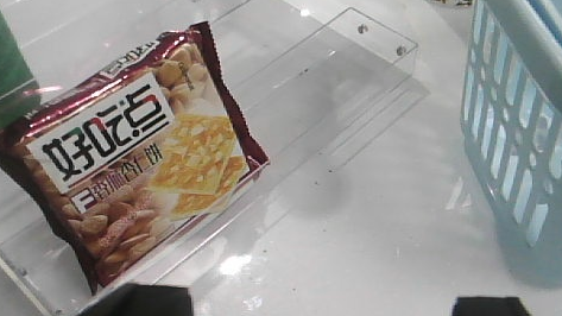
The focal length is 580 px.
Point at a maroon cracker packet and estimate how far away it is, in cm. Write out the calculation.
Position in the image: (145, 150)
Edge pixels: (44, 214), (230, 94)
Apparent size = sqrt((230 - 44)^2 + (214 - 94)^2) = 221 px
Physical size: about 13.6 cm
Depth = focal length * physical size / apparent size = 580 * 13.6 / 221 = 35.7 cm
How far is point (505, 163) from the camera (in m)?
0.381
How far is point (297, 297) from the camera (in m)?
0.388
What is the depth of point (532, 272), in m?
0.390
